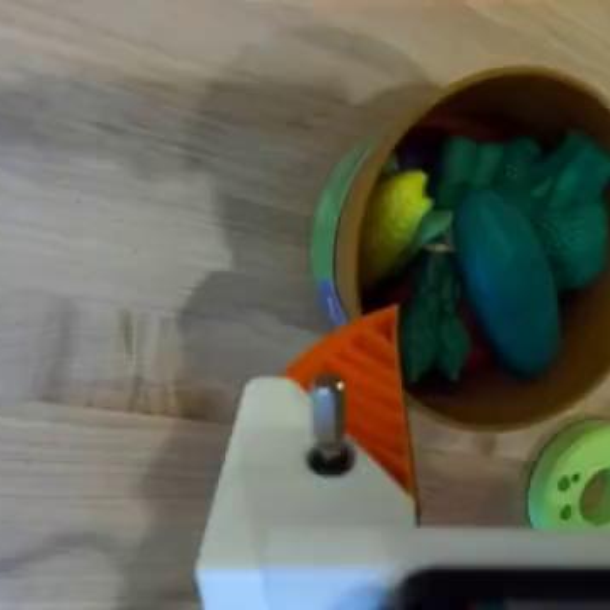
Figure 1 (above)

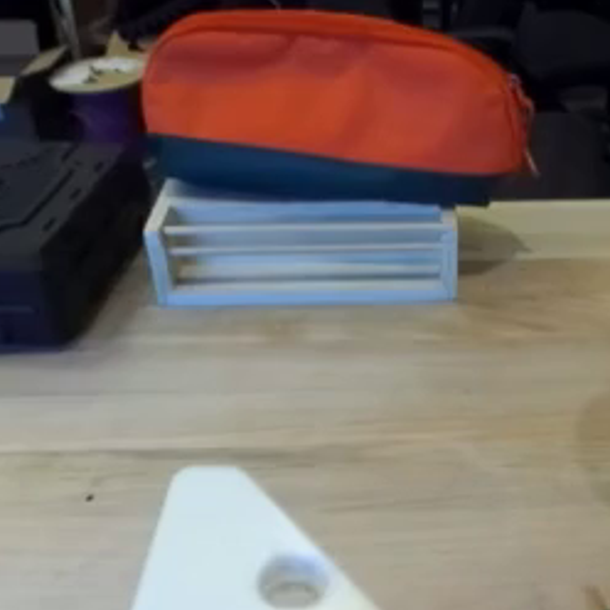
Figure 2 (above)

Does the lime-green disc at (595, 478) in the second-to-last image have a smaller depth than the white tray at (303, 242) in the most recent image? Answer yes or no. Yes.
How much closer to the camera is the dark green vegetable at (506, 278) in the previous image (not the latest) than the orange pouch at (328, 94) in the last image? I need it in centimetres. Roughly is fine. 29 cm.
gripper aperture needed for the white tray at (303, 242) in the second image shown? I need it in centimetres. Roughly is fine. 6 cm.
